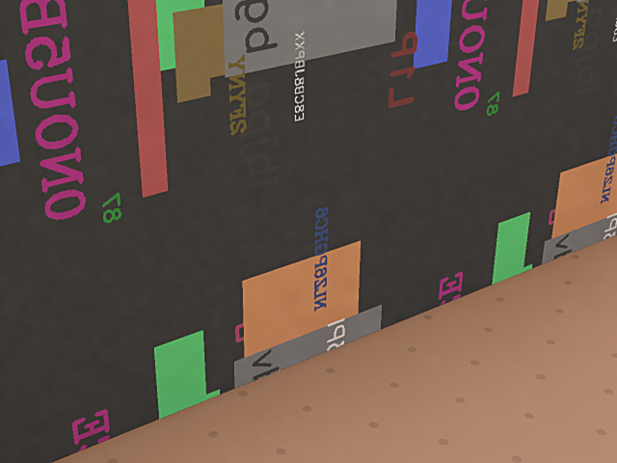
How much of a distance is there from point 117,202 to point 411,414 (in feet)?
0.335

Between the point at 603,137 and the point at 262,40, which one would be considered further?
the point at 603,137

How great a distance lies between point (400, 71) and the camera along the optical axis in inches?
10.93

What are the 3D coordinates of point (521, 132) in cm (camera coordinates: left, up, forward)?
(-6.8, 3.1, 31.8)

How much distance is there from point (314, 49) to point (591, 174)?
0.137 metres

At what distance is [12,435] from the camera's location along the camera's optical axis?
0.248 metres

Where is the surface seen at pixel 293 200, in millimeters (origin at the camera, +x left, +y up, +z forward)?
(4, 9, 273)

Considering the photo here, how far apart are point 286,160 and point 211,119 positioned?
28 millimetres

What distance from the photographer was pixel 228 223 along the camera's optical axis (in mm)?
263

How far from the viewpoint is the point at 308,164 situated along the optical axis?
271mm

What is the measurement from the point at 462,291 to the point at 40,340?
147mm

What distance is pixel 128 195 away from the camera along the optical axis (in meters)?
0.241

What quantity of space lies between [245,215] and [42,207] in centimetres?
5.7

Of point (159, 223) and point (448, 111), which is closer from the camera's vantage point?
point (159, 223)

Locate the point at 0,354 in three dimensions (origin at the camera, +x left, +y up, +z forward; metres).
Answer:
(0.073, -0.029, 0.237)

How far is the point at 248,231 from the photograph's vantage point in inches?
10.53

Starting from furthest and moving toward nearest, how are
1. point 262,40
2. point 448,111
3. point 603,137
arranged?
point 603,137 → point 448,111 → point 262,40

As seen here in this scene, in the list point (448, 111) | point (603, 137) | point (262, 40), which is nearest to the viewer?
point (262, 40)

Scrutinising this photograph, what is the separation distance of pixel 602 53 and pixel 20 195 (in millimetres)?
197

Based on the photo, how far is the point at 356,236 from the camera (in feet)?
0.960

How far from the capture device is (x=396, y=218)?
30.0 cm

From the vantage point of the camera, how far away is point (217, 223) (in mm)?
260
